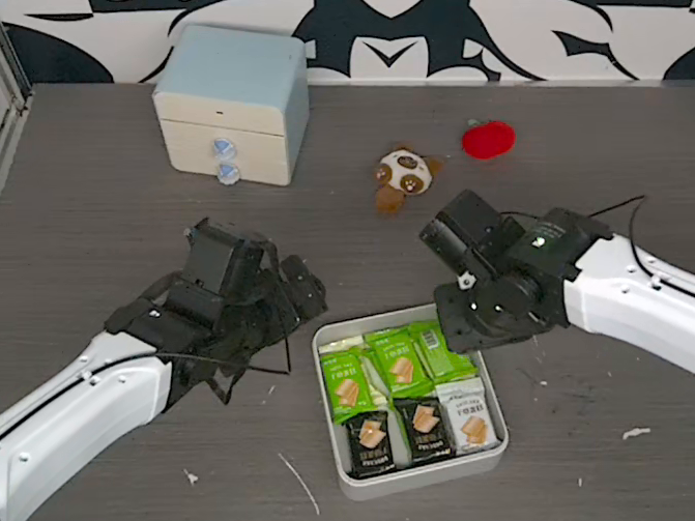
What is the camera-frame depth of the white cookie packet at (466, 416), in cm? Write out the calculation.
Edge pixels: (458, 378), (475, 453)
Actual size ≈ 8.2 cm
Size in pixels = sqrt((475 - 458)^2 + (453 - 378)^2) = 77 px
Focal length ≈ 790 px
Depth = focal length * actual size / size in pixels = 790 * 8.2 / 77 = 84.1 cm
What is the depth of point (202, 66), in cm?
102.3
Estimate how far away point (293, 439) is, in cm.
88.6
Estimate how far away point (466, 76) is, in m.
1.25
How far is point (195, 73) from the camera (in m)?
1.02
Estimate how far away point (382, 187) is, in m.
1.09
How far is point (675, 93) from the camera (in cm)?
124.0
